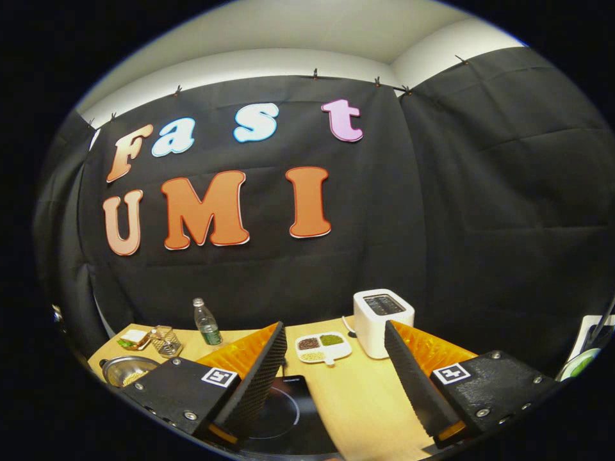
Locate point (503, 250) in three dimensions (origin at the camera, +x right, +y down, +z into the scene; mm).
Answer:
(691, 76, 474)

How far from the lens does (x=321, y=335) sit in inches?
23.54

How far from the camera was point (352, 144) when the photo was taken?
0.863 metres

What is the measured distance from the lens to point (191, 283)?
2.380ft

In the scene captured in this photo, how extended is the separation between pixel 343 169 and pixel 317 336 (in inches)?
30.01

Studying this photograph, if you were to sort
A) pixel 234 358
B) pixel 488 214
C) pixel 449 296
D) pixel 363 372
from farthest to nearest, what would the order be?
pixel 449 296 → pixel 488 214 → pixel 363 372 → pixel 234 358

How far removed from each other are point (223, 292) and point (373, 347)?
2.004 ft

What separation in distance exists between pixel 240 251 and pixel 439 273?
2.825ft

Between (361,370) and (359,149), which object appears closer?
(361,370)

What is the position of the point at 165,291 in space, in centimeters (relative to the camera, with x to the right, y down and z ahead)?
(-62.5, 28.5, 69.1)

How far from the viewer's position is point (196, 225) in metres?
0.732

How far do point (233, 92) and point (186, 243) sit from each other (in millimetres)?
834

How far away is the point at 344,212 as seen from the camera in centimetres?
84.4

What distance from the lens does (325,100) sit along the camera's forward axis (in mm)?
847

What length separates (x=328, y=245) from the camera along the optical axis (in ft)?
2.719

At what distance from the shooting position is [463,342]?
556mm

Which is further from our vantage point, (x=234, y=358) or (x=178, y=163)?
(x=178, y=163)
